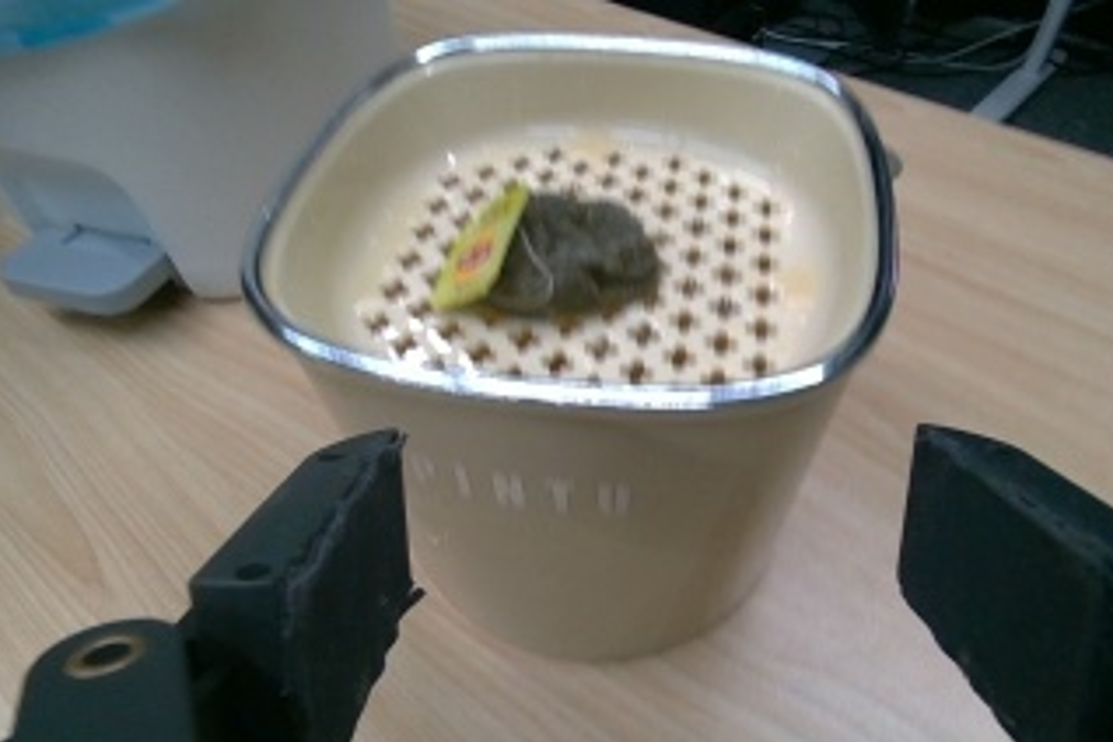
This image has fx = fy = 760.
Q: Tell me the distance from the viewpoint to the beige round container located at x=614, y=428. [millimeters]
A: Around 145 mm.
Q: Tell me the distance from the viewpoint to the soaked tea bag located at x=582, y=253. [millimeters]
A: Around 184 mm.
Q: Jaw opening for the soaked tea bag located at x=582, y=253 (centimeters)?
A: Around 3.8 cm.
